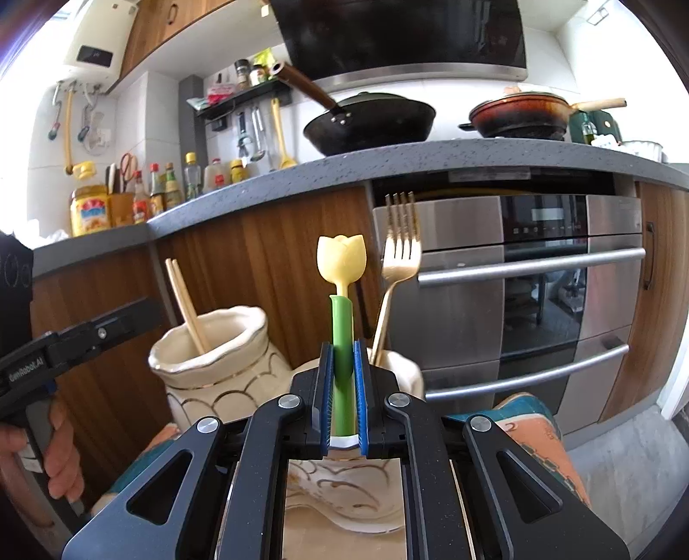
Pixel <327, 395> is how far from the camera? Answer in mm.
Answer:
85 mm
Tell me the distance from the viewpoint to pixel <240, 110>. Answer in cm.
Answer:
83.9 cm
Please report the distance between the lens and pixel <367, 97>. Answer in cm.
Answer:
49.6 cm
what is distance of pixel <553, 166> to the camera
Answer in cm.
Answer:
28.0 cm
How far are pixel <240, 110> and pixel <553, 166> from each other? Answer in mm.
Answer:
1061 mm
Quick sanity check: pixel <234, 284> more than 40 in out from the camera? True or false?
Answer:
False
